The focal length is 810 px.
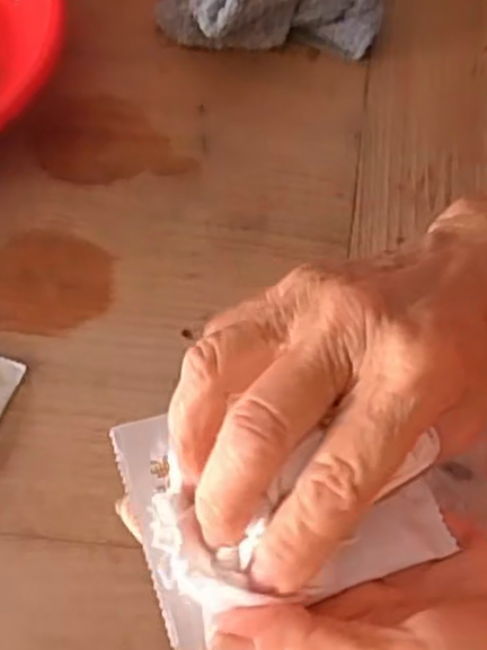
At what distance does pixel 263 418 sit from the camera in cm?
22.0

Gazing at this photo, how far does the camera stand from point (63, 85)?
46.9 cm

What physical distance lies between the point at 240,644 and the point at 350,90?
340mm

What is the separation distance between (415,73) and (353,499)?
1.088ft

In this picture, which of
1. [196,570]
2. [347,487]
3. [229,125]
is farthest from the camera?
[229,125]

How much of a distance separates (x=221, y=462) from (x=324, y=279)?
0.208 ft

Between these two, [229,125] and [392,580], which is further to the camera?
[229,125]

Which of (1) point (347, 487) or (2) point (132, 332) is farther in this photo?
(2) point (132, 332)

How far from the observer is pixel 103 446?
0.404 m

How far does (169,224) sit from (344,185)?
9.9 cm

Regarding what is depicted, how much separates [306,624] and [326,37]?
0.359m

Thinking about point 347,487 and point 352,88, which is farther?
point 352,88

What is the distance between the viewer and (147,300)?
42.7 centimetres

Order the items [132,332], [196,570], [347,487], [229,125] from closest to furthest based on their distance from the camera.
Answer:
[347,487], [196,570], [132,332], [229,125]

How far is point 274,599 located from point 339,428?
0.054m

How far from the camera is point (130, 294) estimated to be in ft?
1.411

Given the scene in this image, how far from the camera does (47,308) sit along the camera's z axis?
429 mm

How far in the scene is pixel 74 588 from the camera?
383 mm

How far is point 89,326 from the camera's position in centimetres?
42.6

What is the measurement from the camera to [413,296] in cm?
23.4

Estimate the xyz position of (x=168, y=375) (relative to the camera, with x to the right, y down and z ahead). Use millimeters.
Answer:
(-37, 25, 412)

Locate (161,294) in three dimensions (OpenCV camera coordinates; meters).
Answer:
(-0.042, -0.016, 0.428)

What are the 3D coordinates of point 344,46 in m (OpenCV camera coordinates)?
(0.060, -0.166, 0.477)
